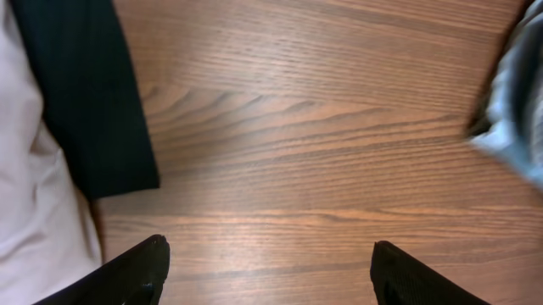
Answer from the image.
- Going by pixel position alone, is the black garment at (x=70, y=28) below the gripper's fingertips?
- no
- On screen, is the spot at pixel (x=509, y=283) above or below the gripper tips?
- below
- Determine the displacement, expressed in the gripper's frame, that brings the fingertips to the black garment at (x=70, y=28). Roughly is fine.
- left 15 cm, up 7 cm, forward 15 cm
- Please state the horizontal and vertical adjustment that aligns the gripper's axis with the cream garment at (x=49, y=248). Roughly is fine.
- left 18 cm, down 9 cm
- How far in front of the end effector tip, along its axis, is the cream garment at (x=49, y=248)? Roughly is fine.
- around 9 cm
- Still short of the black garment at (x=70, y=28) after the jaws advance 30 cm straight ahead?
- no
